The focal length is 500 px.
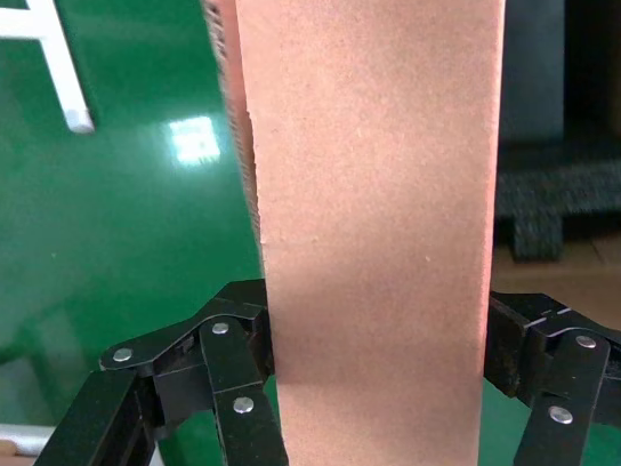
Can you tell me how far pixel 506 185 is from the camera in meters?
0.411

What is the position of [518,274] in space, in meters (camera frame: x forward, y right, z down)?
(0.427, 0.182, 0.036)

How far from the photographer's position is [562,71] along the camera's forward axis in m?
0.453

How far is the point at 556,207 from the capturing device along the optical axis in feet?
1.331

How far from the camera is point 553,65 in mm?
452

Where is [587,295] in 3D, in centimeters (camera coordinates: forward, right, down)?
(38.9, 22.3, 5.0)

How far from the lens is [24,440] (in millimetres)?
1264

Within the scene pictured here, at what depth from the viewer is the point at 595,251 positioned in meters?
0.441

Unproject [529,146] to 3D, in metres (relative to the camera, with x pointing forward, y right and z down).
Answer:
(0.473, 0.211, -0.083)

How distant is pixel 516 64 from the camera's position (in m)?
0.459

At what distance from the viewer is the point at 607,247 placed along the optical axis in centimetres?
44.4

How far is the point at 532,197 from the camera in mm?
408
